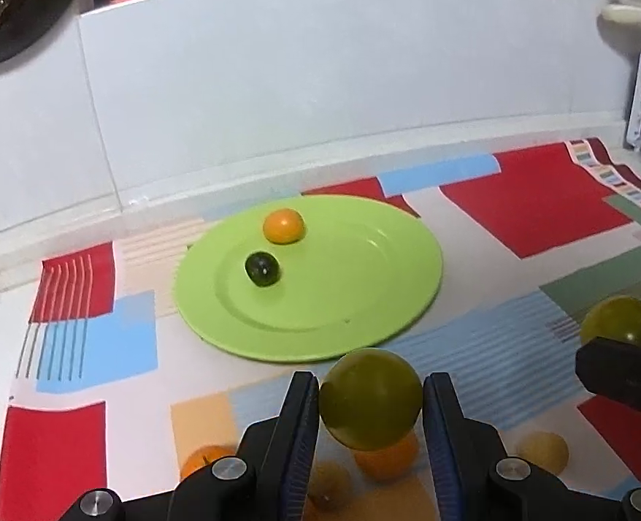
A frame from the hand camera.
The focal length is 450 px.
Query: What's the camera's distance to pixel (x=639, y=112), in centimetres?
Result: About 52.7 centimetres
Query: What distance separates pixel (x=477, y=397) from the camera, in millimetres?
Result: About 259 millimetres
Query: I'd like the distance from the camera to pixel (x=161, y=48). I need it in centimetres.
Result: About 36.8 centimetres
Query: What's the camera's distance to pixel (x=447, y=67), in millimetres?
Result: About 461 millimetres
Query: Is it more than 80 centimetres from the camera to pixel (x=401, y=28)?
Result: No
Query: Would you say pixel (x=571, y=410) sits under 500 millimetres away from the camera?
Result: Yes
